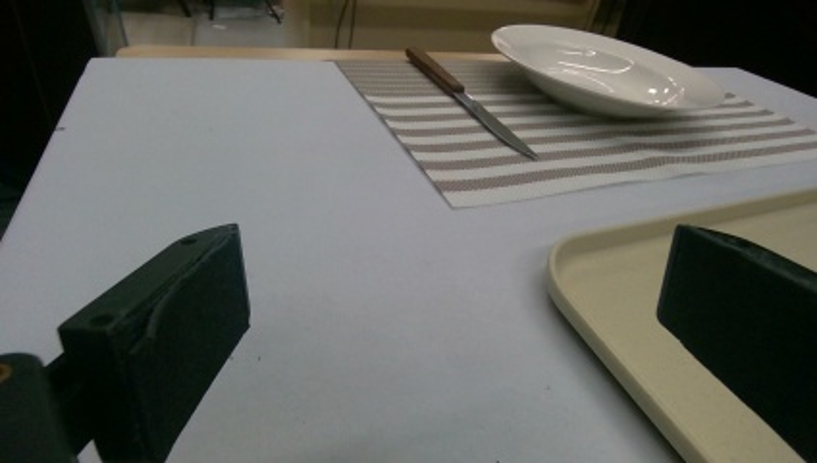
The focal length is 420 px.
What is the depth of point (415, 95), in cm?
34.8
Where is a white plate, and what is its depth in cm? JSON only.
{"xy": [600, 74], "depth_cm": 44.5}
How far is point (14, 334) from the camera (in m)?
0.14
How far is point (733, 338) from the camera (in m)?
0.08
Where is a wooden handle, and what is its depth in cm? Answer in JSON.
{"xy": [421, 60], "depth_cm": 39.9}
